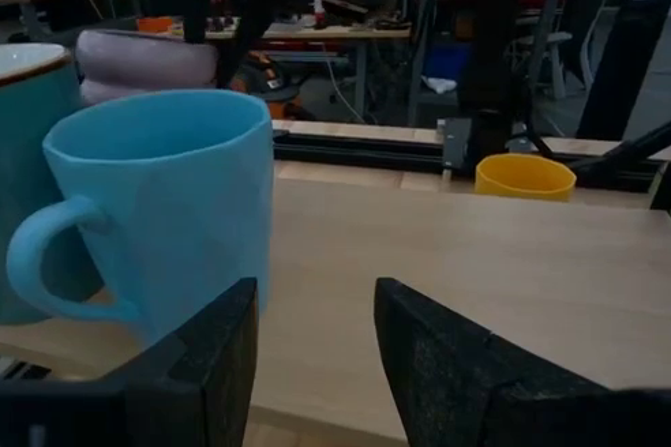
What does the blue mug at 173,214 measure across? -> 8.4 centimetres.
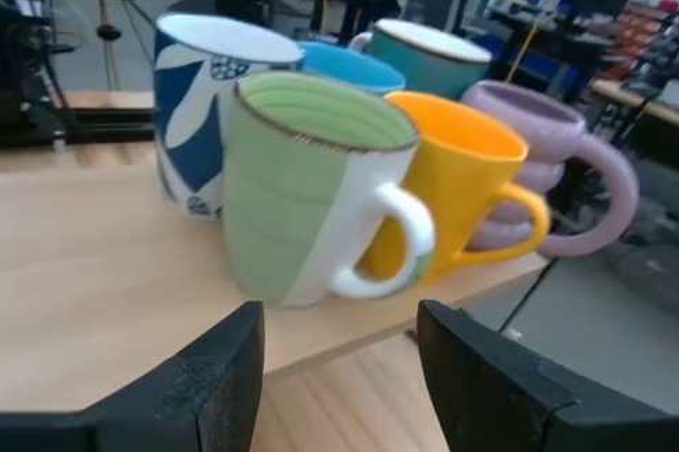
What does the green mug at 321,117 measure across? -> 8.6 centimetres.
